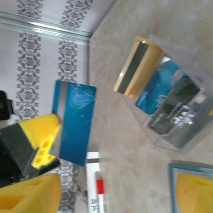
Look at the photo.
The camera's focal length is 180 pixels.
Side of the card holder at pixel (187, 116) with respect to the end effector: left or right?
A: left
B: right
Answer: B
